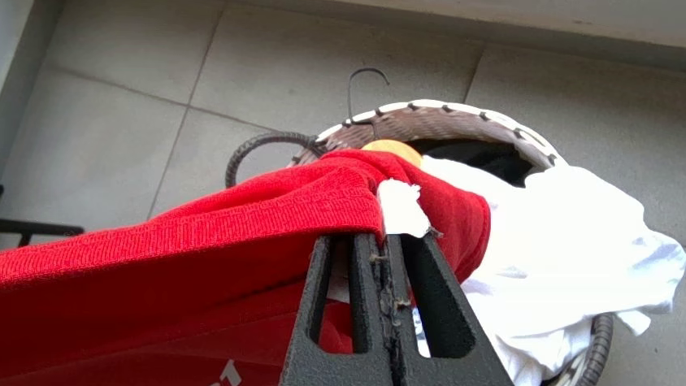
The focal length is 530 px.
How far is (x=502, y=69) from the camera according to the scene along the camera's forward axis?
899 millimetres

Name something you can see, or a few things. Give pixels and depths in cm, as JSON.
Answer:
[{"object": "laundry basket", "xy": [454, 113], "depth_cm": 55.4}]

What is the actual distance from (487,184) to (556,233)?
84mm

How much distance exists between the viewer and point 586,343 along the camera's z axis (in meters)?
0.440

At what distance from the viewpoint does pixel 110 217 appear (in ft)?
4.114

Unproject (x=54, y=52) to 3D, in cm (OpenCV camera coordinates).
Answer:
(-82.7, -40.2, 148.3)

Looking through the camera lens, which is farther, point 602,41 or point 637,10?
point 602,41

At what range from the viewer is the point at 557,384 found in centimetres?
45.0

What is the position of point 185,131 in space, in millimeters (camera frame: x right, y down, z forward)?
(-359, -140, 1193)

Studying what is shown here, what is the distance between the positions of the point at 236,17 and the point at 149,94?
0.954ft

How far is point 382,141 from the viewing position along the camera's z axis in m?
0.582

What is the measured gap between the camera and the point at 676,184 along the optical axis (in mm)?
759

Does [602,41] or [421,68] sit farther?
[421,68]

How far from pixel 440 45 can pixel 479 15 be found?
0.124 m

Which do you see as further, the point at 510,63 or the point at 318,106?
the point at 318,106

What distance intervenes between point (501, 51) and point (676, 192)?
13.72 inches

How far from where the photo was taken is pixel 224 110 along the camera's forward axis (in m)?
1.153

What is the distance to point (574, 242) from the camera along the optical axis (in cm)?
45.3
